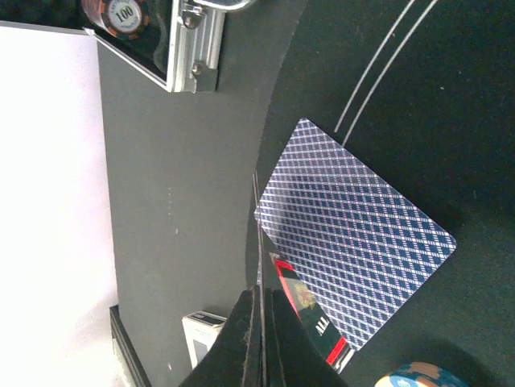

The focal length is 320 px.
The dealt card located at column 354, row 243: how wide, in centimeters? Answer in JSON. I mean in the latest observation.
{"estimate_cm": 8.4}
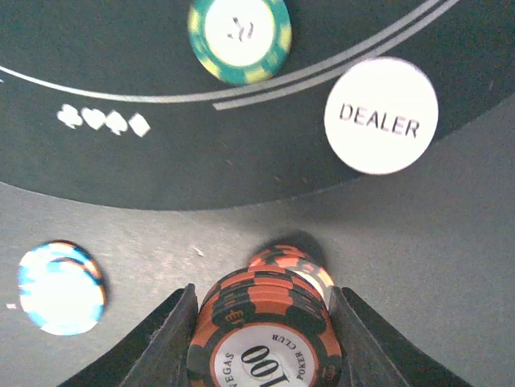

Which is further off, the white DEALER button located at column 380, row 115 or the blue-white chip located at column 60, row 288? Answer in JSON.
{"estimate": "blue-white chip"}
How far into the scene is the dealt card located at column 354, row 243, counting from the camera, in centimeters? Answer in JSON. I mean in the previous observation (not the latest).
{"estimate_cm": 12.6}
